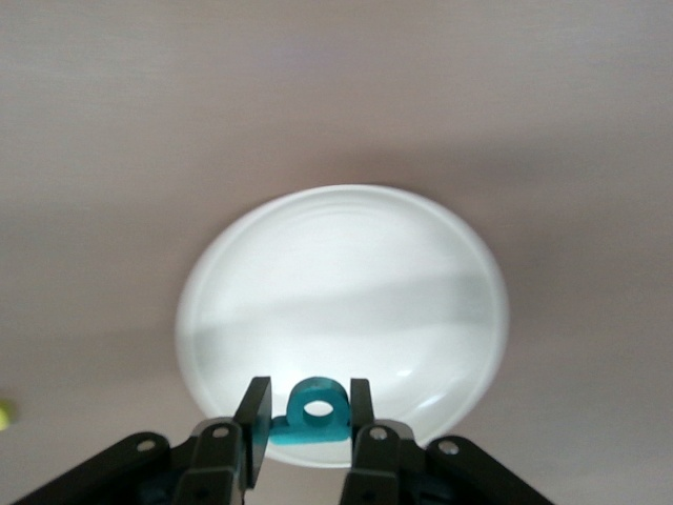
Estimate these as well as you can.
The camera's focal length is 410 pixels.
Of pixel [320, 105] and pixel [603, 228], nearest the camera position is pixel [320, 105].
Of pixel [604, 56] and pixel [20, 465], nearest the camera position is pixel [604, 56].
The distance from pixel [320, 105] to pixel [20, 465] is 328 mm.
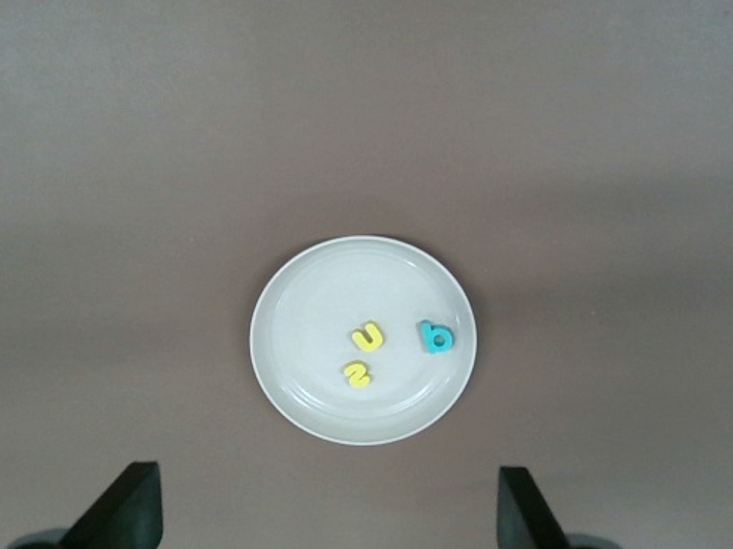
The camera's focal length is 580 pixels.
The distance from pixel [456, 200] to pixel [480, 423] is 219 mm.
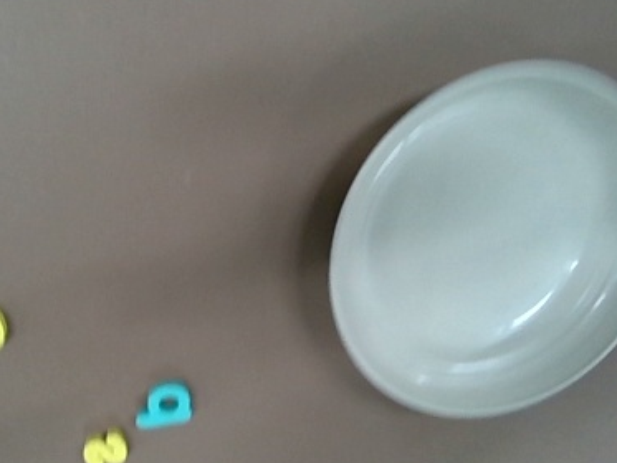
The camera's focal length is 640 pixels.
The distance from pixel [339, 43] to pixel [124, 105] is 111 mm.
